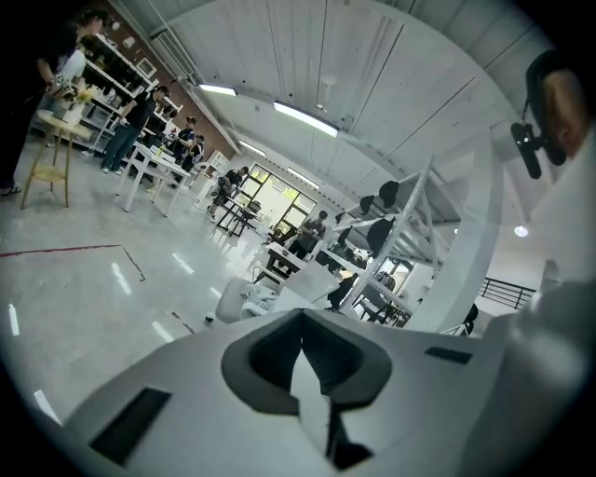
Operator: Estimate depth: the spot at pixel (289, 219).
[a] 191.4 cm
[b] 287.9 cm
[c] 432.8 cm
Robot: c
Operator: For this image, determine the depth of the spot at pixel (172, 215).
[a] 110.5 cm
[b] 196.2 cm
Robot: b
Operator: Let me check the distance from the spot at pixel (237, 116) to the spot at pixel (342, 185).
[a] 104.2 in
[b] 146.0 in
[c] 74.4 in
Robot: b
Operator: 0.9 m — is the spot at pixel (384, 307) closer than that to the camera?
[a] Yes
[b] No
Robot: b
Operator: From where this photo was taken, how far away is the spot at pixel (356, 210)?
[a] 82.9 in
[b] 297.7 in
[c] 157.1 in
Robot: a
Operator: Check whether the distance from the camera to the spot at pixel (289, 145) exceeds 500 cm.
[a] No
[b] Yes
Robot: a
